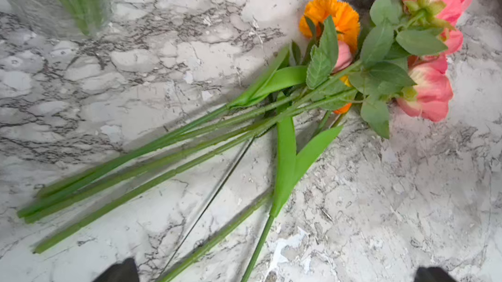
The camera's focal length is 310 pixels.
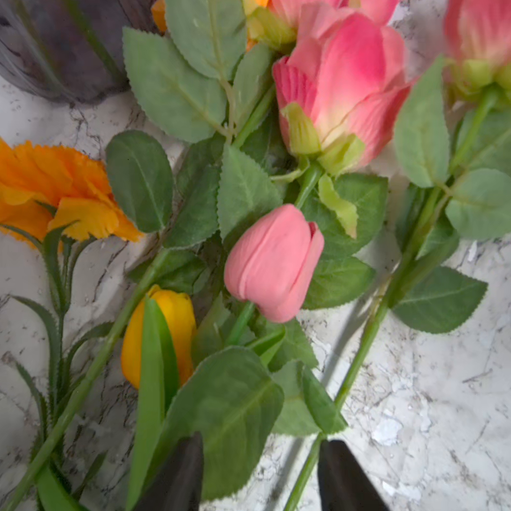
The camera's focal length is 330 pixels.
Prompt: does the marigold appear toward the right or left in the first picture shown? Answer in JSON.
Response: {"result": "right"}

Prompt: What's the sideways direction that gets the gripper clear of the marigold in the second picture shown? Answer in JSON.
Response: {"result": "right"}

